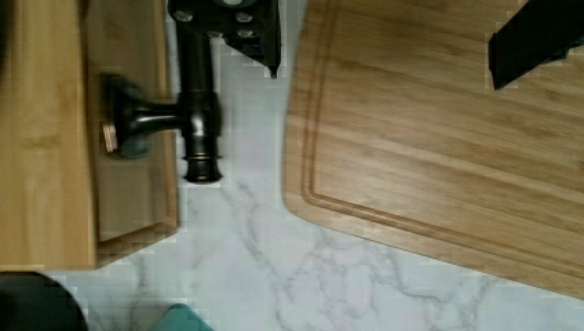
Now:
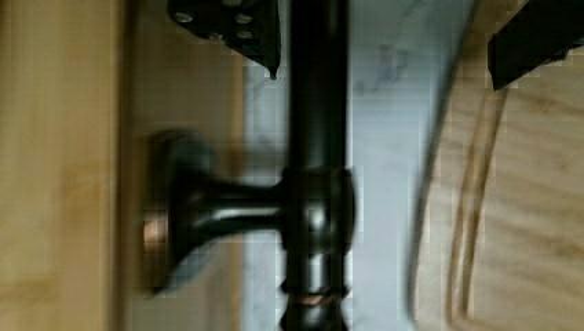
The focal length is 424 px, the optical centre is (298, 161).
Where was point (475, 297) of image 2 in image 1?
[316, 183]
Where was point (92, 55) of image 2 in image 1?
[71, 30]
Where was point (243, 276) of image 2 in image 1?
[174, 187]
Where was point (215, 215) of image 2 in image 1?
[140, 120]
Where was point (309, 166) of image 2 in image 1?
[191, 89]
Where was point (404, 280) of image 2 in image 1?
[278, 181]
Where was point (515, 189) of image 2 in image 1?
[336, 116]
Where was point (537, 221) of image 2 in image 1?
[350, 134]
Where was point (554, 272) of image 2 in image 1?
[361, 164]
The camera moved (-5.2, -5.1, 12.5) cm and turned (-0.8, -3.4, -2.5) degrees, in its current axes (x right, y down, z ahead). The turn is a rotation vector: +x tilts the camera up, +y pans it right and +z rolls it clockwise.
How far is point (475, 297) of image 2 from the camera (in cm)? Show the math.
Same point in image 1: (316, 183)
Lens distortion: small
With the camera's turn undone = (316, 183) rotated by (0.8, 3.4, 2.5) degrees = (340, 178)
Parallax in x = 340 - 475 = -135 px
Pixels from centre = 340 - 298 = 42 px
Depth = (focal length · move right - pixels from centre · move ahead) / parallax = (424 · (-5.2) - 42 · 12.5) / (-135) = (-2204.8 - 525) / (-135) = -2729.8 / (-135) = 20.2 cm
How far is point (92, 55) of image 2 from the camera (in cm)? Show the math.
Same point in image 1: (71, 30)
Lens distortion: small
With the camera's turn undone = (71, 30) rotated by (0.8, 3.4, 2.5) degrees = (107, 18)
Parallax in y = 18 - 55 = -37 px
Pixels from centre = 18 - 161 = -143 px
Depth = (focal length · move down - pixels from centre · move ahead) / parallax = (424 · (-5.1) - (-143) · 12.5) / (-37) = (-2162.4 - (-1787.5)) / (-37) = -374.9 / (-37) = 10.1 cm
